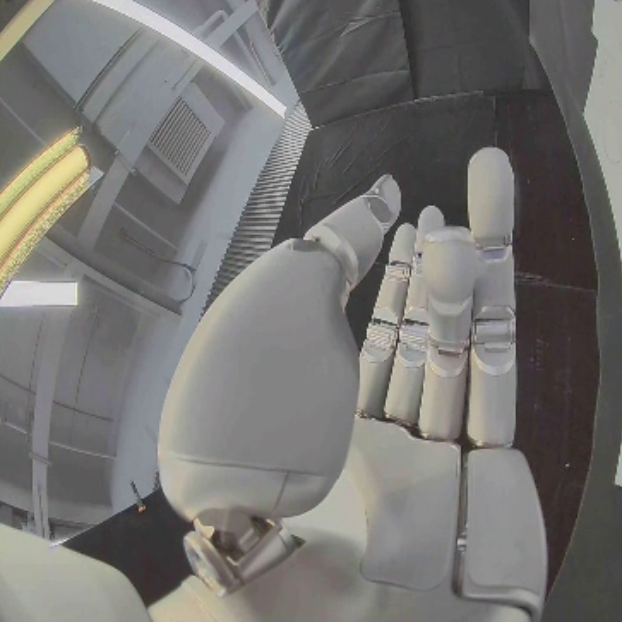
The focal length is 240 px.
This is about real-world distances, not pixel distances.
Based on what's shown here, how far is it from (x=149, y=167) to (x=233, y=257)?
96.4 cm

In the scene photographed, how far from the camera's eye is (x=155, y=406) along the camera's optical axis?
1551mm

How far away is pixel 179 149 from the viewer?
1.492 meters

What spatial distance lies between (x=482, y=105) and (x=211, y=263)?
1897mm

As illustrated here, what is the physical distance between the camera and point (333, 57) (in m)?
0.889

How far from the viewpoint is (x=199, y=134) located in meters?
1.572

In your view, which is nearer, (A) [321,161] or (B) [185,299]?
(A) [321,161]

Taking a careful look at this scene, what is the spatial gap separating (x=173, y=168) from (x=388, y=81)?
1.589 metres

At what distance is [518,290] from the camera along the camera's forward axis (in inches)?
20.98

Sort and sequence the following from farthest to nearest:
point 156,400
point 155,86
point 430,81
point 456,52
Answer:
1. point 156,400
2. point 155,86
3. point 430,81
4. point 456,52

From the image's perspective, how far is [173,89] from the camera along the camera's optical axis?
3.883 feet

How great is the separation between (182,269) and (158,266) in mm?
196

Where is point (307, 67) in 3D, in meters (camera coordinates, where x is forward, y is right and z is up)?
(0.975, -0.047, 1.036)

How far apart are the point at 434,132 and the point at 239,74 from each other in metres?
1.286

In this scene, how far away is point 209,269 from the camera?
5.574ft

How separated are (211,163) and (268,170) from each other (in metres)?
0.716

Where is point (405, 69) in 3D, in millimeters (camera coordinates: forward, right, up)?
(800, 428, 918)

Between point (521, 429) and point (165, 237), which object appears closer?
point (521, 429)

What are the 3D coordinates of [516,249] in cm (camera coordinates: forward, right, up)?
(54.2, 64.8, 14.4)

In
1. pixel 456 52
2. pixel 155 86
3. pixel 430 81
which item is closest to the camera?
pixel 456 52

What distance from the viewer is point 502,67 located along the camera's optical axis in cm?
57.1

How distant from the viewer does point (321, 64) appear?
0.937 meters

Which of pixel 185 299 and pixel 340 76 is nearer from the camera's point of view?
pixel 340 76
